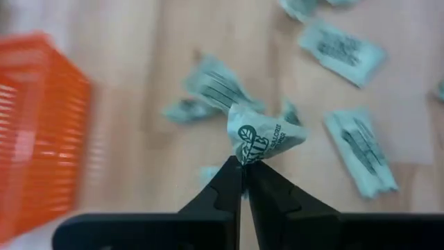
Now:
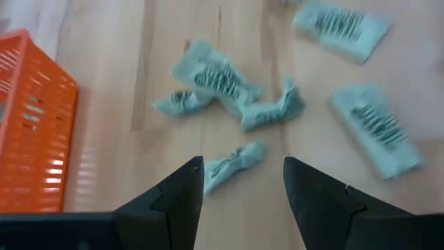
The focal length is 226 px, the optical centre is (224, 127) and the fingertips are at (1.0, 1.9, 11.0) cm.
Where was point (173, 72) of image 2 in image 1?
[182, 84]
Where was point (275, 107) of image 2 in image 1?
[274, 122]
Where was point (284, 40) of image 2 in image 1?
[288, 58]
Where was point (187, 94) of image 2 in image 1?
[194, 104]
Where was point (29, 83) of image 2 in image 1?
[49, 85]
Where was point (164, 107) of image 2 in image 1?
[172, 114]
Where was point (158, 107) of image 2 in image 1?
[167, 113]
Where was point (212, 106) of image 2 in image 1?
[217, 116]
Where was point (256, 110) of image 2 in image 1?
[256, 124]
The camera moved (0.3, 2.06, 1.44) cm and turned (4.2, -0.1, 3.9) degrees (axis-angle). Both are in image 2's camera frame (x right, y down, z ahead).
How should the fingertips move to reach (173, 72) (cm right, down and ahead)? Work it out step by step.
In image 1: (182, 84)
Lens distortion: small
Without the rotation = (182, 84) rotated by (-4.2, 0.1, -3.9) degrees = (181, 104)
Parallax in y = 104 - 72 = 32 px
Pixels from centre = 104 - 127 = -23 px
Depth = (focal length * move down - pixels from centre * move ahead) / parallax = (226 * 2.06 - (-23) * 1.44) / 32 = (465.56 - (-33.12)) / 32 = 498.68 / 32 = 15.6 cm
Right of the camera = (x - centre x) * depth / focal length = (173 - 224) * 15.6 / 226 = -3.5 cm
Down from the camera = (y - centre y) * depth / focal length = (72 - 127) * 15.6 / 226 = -3.8 cm
From the fingertips = (right, down, depth) - fingertips = (-3.5, -3.8, 15.6) - (1.0, 1.9, 11.0) = (-4.5, -5.7, 4.6) cm
Between the fingers? no
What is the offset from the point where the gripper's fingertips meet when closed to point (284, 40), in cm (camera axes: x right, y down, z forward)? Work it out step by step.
In image 1: (288, 58)
Lens distortion: small
Without the rotation = (288, 58) rotated by (-4.2, 0.1, -3.9) degrees = (283, 72)
Parallax in y = 72 - 40 = 32 px
Pixels from centre = 72 - 127 = -55 px
Depth = (focal length * move down - pixels from centre * move ahead) / parallax = (226 * 2.06 - (-55) * 1.44) / 32 = (465.56 - (-79.2)) / 32 = 544.76 / 32 = 17.0 cm
Right of the camera = (x - centre x) * depth / focal length = (284 - 224) * 17.0 / 226 = 4.5 cm
Down from the camera = (y - centre y) * depth / focal length = (40 - 127) * 17.0 / 226 = -6.5 cm
From the fingertips = (right, down, depth) - fingertips = (4.5, -6.5, 17.0) - (1.0, 1.9, 11.0) = (3.5, -8.4, 6.0) cm
Between the fingers? no
